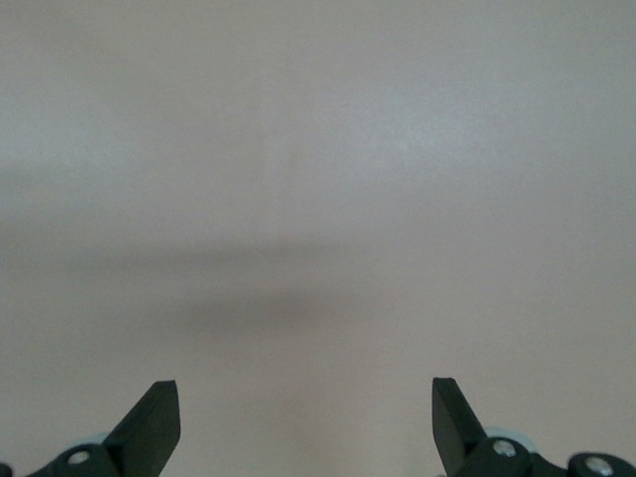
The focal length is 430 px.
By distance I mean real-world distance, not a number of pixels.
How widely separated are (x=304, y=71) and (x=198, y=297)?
36.8 centimetres

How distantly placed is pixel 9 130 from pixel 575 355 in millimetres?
910

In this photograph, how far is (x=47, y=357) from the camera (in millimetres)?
695

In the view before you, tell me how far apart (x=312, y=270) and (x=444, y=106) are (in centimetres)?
30.2

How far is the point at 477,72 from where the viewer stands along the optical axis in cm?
58.5

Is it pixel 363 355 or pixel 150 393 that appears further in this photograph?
pixel 363 355

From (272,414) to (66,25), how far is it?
2.150ft

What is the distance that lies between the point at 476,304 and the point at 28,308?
69.0cm

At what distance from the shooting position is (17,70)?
0.64 m

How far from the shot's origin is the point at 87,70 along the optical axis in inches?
24.86

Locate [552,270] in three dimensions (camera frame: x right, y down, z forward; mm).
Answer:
(341, 47, 612)

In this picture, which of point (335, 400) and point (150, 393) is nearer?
point (150, 393)

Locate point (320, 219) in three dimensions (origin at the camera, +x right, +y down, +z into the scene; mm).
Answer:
(5, -28, 632)

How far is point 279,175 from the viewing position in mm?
628

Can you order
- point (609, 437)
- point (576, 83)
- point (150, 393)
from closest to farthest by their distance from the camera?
point (150, 393)
point (576, 83)
point (609, 437)

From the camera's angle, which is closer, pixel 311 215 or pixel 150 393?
pixel 150 393

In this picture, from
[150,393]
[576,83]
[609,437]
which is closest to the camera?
[150,393]

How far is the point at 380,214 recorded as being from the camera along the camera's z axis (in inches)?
24.54

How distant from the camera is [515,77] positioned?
582 mm

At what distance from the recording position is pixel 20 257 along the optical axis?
677 mm

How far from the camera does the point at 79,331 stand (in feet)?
2.25

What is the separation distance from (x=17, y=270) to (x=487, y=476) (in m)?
0.77

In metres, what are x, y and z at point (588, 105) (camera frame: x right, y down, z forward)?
(0.378, -0.186, 0.577)
